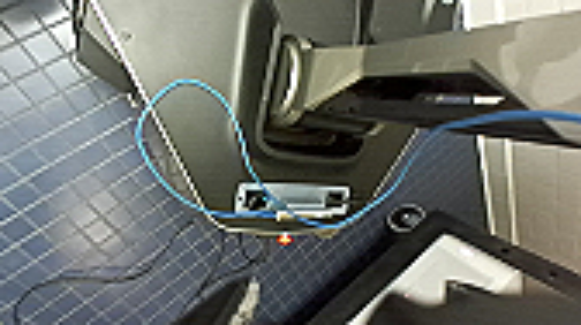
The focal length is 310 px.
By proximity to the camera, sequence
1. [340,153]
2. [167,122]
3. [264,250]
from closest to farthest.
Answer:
[167,122] < [340,153] < [264,250]

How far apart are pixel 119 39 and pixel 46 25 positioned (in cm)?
32.4

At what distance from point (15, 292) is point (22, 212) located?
18.3 centimetres

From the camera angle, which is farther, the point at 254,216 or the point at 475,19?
the point at 475,19

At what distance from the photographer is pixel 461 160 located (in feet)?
4.029

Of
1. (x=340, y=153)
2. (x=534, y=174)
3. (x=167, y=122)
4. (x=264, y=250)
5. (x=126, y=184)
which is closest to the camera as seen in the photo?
(x=167, y=122)

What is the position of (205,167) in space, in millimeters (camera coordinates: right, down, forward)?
(-113, -5, 436)

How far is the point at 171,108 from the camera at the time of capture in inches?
15.74

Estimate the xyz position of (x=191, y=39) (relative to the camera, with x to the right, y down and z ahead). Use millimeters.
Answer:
(-123, -171, 402)

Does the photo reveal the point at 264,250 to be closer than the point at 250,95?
No

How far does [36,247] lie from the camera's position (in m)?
0.644

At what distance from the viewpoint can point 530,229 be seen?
4.341 ft

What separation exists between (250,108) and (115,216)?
0.470 m

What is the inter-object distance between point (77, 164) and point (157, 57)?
39.1 cm

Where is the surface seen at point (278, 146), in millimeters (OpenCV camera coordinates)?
(-12, -37, 475)

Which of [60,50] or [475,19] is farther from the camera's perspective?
[475,19]

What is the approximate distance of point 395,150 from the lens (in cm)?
61.2

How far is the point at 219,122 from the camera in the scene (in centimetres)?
43.7

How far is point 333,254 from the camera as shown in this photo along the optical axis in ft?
3.427

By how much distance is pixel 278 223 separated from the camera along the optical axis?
0.508m

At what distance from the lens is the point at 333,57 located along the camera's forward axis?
33.8 cm

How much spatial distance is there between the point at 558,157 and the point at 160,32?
51.85 inches

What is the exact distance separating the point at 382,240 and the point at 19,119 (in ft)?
3.551
